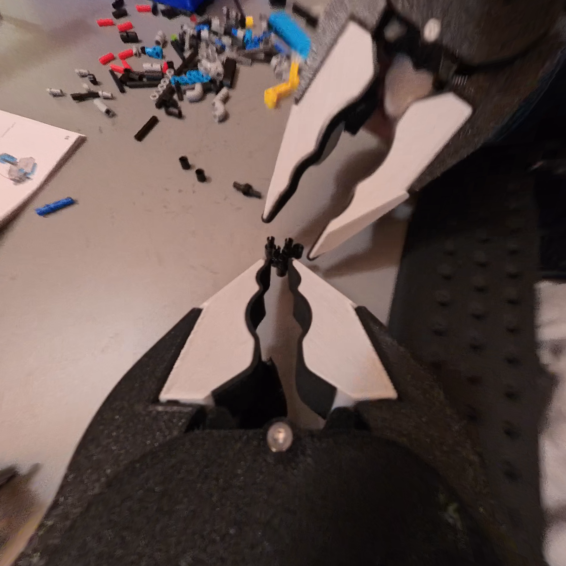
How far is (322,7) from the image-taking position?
1.001 feet

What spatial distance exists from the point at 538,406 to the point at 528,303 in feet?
0.22

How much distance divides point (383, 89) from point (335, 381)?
0.543ft

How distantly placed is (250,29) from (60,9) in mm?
210

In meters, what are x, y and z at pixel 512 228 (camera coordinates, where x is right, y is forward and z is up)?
(0.186, 0.192, 0.044)

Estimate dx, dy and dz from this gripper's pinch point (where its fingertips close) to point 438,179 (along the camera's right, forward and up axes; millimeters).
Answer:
(136, 56, 76)

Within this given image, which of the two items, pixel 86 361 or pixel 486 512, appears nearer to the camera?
pixel 486 512

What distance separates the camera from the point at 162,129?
0.22 m

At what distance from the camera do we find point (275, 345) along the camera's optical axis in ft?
0.53

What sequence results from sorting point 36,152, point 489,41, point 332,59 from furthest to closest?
point 36,152 > point 332,59 > point 489,41

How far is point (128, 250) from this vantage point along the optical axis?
17.4 cm

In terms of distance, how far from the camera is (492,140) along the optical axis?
0.740ft

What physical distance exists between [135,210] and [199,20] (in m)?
0.27

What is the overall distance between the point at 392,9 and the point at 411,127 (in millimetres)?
50

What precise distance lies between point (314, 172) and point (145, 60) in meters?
0.22

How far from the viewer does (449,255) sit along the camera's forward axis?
0.584 ft

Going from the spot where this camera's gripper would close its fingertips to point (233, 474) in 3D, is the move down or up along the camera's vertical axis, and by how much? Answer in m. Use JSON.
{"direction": "down", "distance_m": 0.051}

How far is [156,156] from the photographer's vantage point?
0.677 ft

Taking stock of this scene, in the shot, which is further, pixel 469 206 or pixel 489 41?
pixel 469 206

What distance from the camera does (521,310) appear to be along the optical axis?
6.55 inches

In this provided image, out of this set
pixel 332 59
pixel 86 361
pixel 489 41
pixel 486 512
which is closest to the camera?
pixel 486 512

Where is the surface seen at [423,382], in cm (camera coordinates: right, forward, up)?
(4.0, 6.7, -2.8)

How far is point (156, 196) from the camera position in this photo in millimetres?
192

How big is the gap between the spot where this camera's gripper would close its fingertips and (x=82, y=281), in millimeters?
138

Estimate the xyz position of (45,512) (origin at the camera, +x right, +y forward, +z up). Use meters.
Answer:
(-0.118, 0.119, -0.114)

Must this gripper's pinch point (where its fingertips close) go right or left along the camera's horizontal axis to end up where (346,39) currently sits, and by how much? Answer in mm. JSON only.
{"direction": "right", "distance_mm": 31}

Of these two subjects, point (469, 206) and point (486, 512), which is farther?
point (469, 206)
